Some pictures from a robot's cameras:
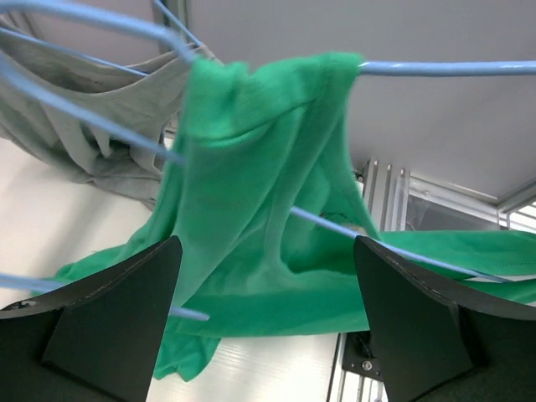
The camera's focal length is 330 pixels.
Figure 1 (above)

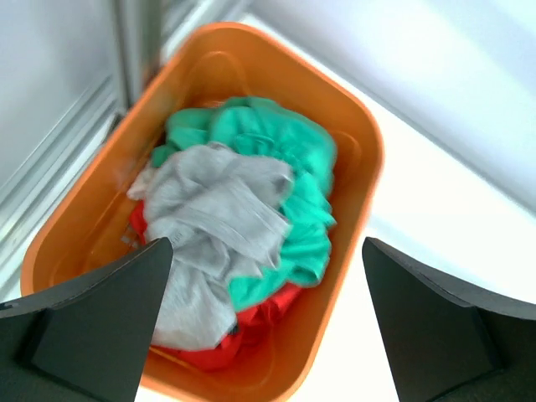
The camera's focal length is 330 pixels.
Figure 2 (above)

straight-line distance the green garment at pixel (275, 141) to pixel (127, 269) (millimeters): 299
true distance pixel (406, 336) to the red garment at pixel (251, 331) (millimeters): 330
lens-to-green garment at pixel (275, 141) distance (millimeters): 382
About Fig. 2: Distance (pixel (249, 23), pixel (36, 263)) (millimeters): 526
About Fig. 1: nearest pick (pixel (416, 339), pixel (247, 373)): pixel (416, 339)
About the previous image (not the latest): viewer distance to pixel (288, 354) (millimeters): 505
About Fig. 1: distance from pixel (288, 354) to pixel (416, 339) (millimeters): 459
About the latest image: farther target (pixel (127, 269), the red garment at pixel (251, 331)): red garment at pixel (251, 331)
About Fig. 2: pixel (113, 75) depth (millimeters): 337
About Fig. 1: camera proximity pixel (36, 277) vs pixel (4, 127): pixel (4, 127)
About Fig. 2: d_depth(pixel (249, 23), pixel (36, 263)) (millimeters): 332
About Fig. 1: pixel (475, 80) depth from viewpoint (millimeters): 466
